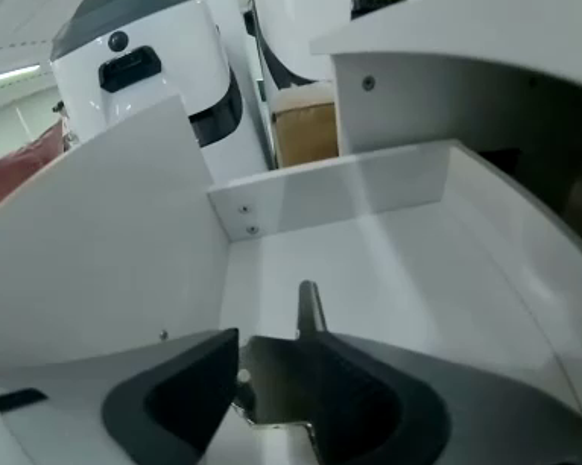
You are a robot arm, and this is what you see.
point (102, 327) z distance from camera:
83 millimetres
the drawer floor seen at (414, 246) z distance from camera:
231 millimetres
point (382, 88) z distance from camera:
199 millimetres
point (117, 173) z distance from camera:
109 millimetres
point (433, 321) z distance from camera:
175 millimetres
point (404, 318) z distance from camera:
184 millimetres
